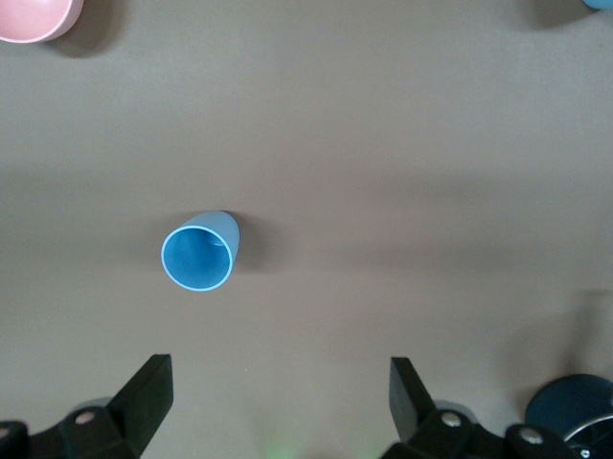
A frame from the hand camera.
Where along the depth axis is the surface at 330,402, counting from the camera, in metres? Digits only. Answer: 0.604
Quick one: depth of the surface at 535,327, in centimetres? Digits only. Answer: 55.5
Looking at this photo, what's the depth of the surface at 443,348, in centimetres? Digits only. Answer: 56.8
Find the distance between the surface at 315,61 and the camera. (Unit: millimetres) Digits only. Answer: 438
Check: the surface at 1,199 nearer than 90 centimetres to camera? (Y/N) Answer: Y
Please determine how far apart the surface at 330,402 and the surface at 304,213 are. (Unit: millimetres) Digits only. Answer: 324
